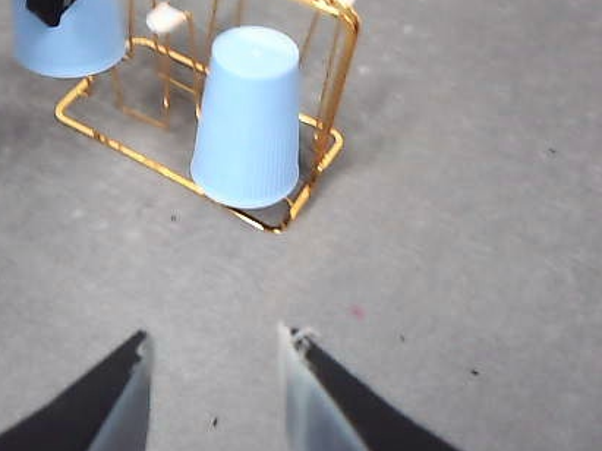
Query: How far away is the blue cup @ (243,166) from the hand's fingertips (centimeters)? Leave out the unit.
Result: 32.5
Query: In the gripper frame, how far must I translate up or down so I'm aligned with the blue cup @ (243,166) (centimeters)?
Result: 5.8 down
